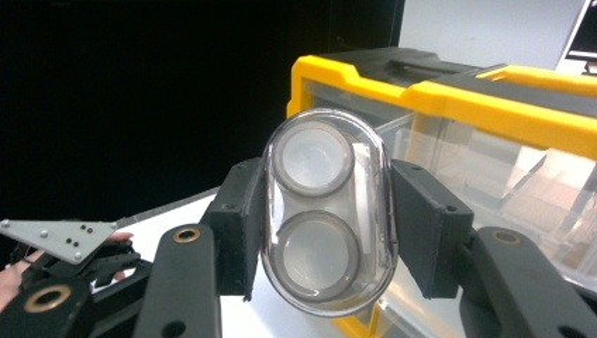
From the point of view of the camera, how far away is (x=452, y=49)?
1.498 meters

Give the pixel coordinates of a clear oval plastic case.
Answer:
(324, 211)

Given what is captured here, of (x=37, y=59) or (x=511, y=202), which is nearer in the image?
(x=511, y=202)

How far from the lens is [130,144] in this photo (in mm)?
1160

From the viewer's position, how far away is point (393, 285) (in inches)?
11.77

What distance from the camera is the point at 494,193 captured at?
193 millimetres

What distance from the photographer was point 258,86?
1386 millimetres

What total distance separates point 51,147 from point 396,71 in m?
1.173

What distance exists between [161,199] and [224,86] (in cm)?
56.2

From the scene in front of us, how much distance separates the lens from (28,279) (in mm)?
290

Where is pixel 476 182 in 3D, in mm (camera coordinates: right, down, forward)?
(116, 9, 198)

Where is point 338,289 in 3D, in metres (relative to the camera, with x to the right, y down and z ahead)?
(0.010, 0.030, 0.077)

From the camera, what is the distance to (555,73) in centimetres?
25.6

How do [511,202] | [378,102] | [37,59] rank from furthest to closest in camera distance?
[37,59]
[378,102]
[511,202]

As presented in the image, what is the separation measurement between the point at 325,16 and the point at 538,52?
36.61 inches

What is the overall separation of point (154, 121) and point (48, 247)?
0.999 metres

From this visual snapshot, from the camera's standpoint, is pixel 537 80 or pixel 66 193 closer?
pixel 537 80

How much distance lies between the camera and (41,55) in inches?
35.69
